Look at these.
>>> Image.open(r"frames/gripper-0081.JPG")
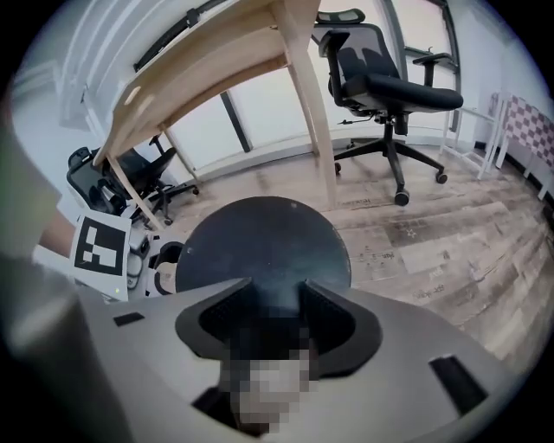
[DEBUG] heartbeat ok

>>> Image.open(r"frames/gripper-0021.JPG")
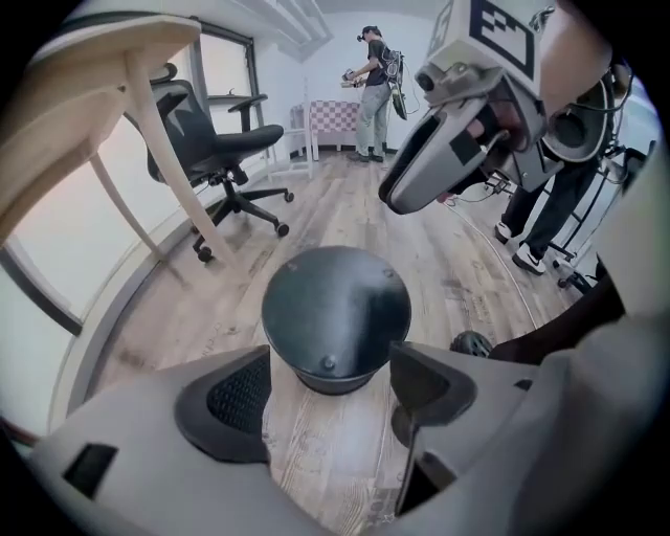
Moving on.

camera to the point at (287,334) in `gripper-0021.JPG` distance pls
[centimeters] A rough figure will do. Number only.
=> 16
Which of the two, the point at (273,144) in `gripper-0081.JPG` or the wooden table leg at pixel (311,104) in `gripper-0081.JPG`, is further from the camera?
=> point at (273,144) in `gripper-0081.JPG`
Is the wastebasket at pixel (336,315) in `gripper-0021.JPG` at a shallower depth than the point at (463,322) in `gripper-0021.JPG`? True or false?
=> true
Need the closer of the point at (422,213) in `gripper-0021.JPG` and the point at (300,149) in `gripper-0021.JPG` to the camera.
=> point at (422,213) in `gripper-0021.JPG`
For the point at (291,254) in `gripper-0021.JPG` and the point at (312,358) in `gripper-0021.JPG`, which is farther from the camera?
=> point at (291,254) in `gripper-0021.JPG`
